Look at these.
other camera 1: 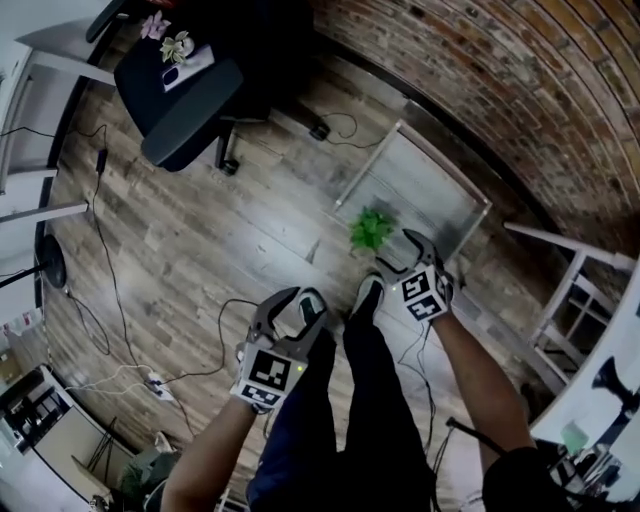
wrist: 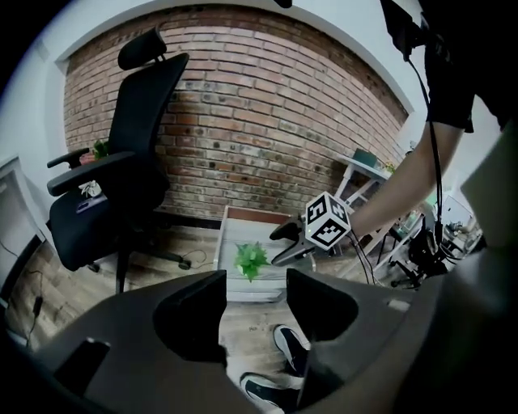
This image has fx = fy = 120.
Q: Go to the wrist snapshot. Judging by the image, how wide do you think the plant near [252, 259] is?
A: 0.089 meters
